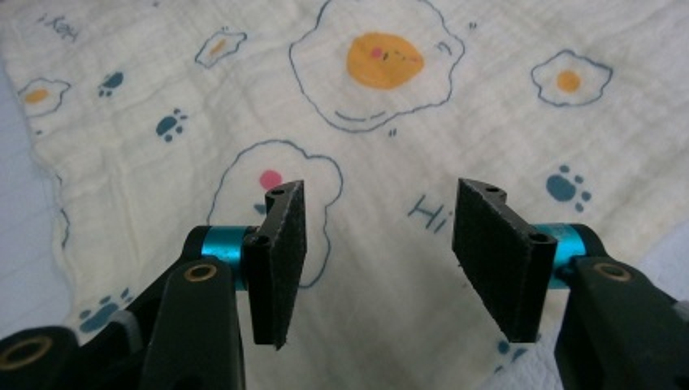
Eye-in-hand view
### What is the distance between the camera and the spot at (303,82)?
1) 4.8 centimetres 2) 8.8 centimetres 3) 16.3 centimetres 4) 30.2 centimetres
3

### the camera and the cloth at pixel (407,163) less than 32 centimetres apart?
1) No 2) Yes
2

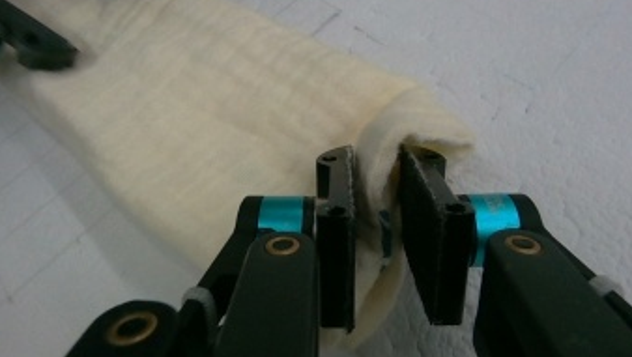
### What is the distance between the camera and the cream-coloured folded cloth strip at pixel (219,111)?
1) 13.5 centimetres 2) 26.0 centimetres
1

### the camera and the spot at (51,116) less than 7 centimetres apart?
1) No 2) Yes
1

